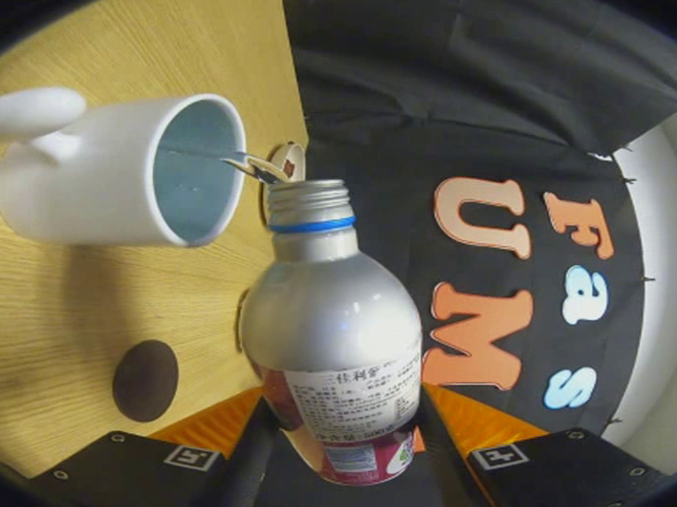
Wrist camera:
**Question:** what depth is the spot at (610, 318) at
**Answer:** ~30.0 in

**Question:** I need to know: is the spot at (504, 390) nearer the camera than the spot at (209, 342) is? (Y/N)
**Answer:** N

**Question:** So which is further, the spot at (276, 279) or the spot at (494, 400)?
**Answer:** the spot at (494, 400)

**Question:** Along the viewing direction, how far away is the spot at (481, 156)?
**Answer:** ~33.5 in

